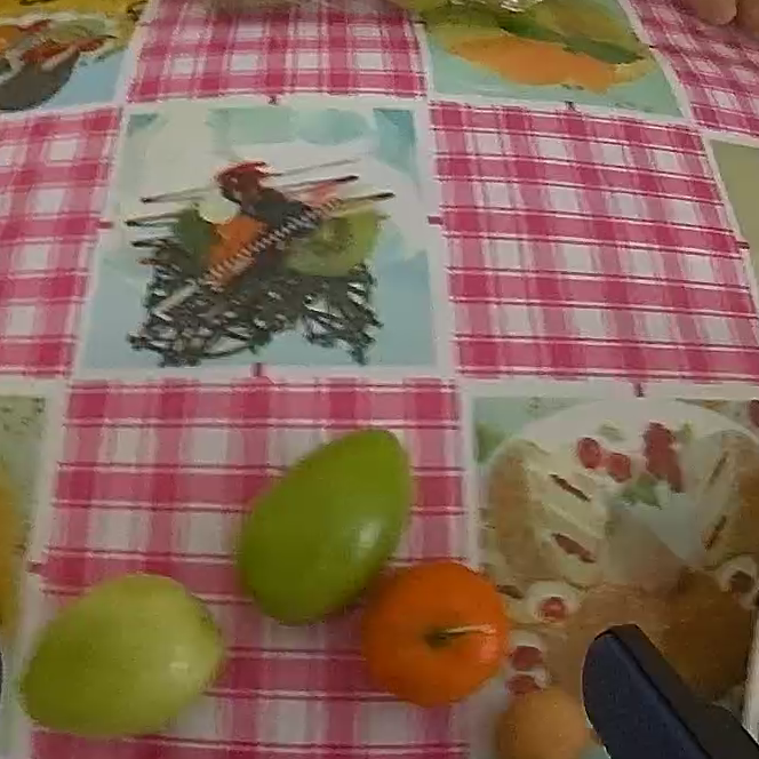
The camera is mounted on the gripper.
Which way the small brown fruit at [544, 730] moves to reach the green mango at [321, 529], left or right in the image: left.
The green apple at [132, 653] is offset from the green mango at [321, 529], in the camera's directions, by 4 cm left, 3 cm down and 1 cm back.
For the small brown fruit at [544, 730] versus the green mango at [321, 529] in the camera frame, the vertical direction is down.
